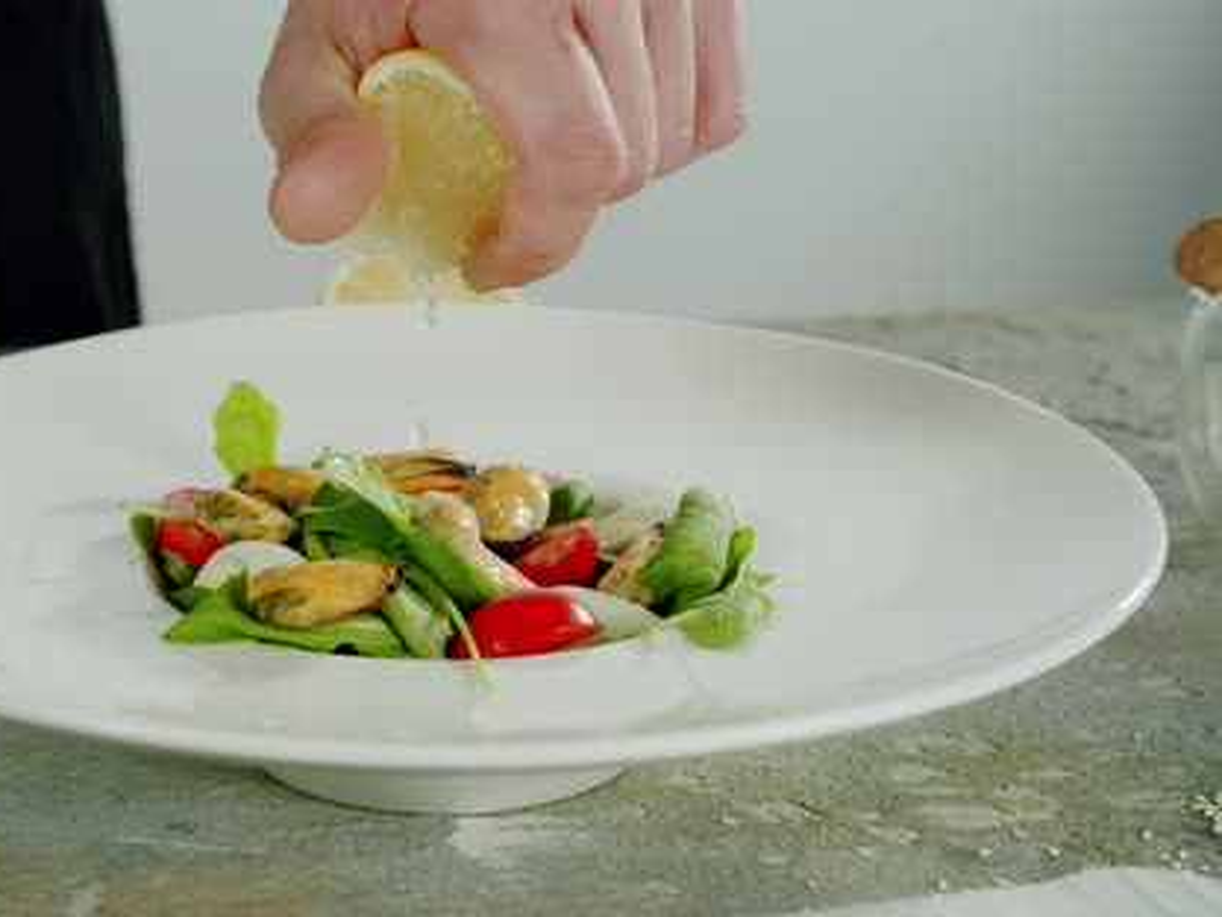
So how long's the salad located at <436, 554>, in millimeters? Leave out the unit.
132
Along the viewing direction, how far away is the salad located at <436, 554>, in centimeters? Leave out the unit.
66.1
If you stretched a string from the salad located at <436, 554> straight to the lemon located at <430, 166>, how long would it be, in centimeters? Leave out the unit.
10.3
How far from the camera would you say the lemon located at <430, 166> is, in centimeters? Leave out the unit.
72.1
